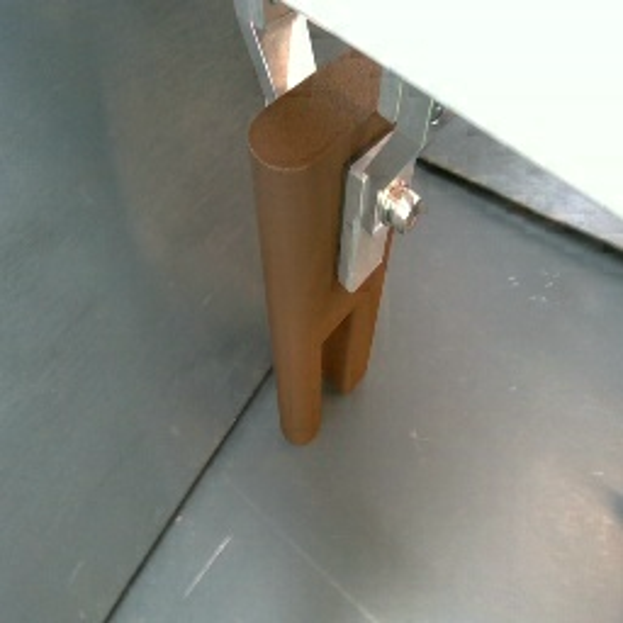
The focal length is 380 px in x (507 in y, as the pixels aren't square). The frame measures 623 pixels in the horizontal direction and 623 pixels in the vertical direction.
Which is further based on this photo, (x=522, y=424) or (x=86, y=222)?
(x=522, y=424)

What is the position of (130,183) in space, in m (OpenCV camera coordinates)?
(-0.089, -0.050, 0.195)

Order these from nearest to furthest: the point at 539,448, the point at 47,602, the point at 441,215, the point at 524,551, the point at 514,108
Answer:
the point at 514,108, the point at 47,602, the point at 524,551, the point at 539,448, the point at 441,215

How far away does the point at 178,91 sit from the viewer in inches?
8.32

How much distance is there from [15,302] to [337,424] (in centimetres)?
16.8

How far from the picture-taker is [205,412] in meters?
0.213

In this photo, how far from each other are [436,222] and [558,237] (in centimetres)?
9.1

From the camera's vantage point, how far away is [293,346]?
0.163 meters

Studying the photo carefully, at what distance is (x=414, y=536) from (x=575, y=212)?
0.220m

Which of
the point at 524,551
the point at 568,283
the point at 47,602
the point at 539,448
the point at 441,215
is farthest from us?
the point at 441,215

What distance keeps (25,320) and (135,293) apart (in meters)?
0.047

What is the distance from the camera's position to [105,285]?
18.6 cm

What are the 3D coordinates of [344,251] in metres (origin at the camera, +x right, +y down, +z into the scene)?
(0.015, -0.017, 0.140)

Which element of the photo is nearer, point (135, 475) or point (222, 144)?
point (135, 475)

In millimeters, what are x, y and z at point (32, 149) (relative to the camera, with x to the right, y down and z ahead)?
(-123, -56, 171)

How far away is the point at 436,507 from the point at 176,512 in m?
0.142

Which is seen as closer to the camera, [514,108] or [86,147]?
[514,108]

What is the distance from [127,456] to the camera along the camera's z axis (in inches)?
7.42

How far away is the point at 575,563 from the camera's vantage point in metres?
0.189

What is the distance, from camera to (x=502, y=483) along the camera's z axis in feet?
0.685

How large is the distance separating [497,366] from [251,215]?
171mm

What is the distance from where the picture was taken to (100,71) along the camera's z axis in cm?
18.8

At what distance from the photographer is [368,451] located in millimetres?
220
